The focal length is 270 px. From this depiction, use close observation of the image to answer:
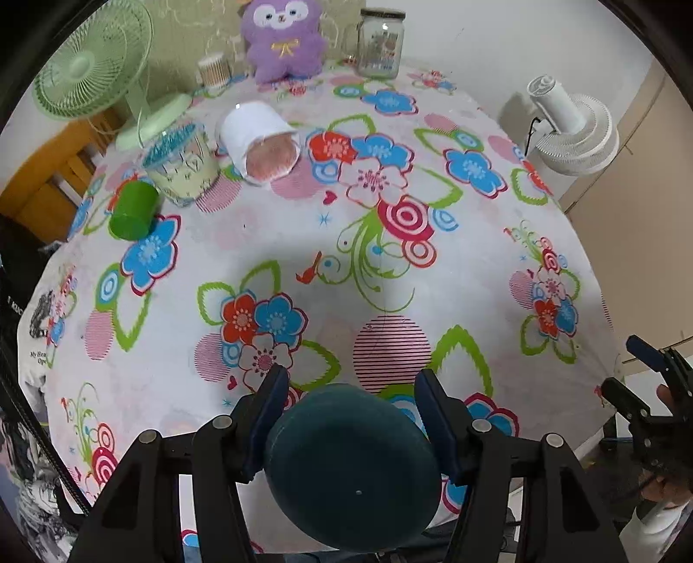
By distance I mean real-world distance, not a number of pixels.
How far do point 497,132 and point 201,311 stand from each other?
0.46 meters

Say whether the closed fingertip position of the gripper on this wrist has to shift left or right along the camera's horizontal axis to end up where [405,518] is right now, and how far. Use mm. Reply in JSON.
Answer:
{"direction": "right", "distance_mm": 19}

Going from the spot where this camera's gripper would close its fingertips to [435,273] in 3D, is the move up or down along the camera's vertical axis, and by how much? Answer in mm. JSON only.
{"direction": "up", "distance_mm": 59}

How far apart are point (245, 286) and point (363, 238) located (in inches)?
4.20

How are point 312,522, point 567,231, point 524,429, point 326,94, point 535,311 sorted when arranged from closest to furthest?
1. point 312,522
2. point 524,429
3. point 535,311
4. point 567,231
5. point 326,94

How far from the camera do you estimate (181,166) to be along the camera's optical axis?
0.619ft

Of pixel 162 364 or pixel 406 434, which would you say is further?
pixel 162 364

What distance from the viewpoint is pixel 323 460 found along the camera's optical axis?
0.07 m

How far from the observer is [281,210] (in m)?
0.23

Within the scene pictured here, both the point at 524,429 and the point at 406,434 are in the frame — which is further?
the point at 524,429

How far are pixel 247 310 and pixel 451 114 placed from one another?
396 mm

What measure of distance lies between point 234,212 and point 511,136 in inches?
36.34

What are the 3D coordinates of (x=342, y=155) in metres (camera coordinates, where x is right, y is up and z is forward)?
(-0.007, 0.162, 0.262)

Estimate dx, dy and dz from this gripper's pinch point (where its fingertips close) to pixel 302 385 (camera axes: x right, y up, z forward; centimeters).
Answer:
(-3.3, -2.4, 5.1)

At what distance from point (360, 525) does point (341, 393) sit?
4.9cm

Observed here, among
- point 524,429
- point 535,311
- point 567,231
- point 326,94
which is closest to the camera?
point 524,429

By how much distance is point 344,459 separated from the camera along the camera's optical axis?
74 millimetres

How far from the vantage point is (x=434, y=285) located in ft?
0.69

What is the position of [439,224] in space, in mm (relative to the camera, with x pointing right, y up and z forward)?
(85, 73, 232)

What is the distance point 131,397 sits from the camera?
0.552ft

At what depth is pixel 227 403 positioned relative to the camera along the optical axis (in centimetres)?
17.5

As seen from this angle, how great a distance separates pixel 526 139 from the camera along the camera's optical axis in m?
0.50

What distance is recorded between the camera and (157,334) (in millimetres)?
190

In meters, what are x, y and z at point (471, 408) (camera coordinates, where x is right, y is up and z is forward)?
(0.093, -0.081, 0.177)

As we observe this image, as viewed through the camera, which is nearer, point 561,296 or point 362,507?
point 362,507

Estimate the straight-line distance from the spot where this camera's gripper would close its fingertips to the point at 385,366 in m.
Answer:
0.06

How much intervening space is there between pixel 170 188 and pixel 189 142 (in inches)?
2.02
